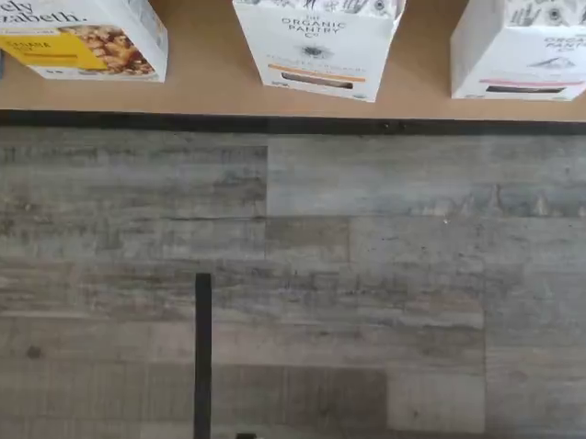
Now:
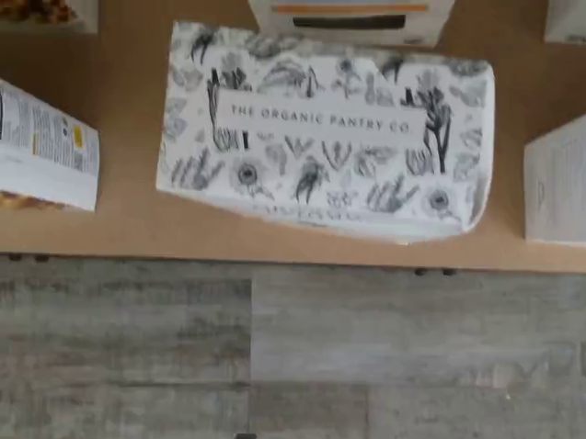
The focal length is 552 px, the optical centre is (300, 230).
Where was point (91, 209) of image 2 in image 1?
[162, 82]
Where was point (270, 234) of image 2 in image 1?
[283, 96]
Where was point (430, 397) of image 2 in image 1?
[391, 223]
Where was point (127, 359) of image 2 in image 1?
[178, 202]
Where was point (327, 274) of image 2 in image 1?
[321, 141]
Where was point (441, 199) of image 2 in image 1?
[380, 4]
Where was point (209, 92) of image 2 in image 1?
out of view
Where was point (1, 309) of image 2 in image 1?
[86, 168]
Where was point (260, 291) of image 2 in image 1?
[273, 153]
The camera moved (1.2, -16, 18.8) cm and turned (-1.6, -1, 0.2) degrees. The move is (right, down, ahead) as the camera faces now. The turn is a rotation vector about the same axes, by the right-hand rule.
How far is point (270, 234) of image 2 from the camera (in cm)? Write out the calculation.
Same point in image 1: (283, 96)
Lens distortion: small
Without the rotation = (283, 96) rotated by (1.6, 1, -0.2) degrees = (292, 80)
Disparity in y = 80 - 234 = -154 px
Pixels from centre = 80 - 230 = -150 px
Depth = (focal length * move down - pixels from centre * move ahead) / disparity = (552 * (-16) - (-150) * 18.8) / (-154) = (-8832 - (-2820)) / (-154) = -6012 / (-154) = 39.0 cm
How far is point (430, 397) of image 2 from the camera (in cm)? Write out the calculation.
Same point in image 1: (391, 223)
Lens distortion: small
Without the rotation = (391, 223) rotated by (1.6, 1, -0.2) degrees = (401, 207)
Disparity in y = 207 - 397 = -190 px
Pixels from centre = 207 - 230 = -23 px
Depth = (focal length * move down - pixels from centre * move ahead) / disparity = (552 * (-16) - (-23) * 18.8) / (-190) = (-8832 - (-432.4)) / (-190) = -8399.6 / (-190) = 44.2 cm
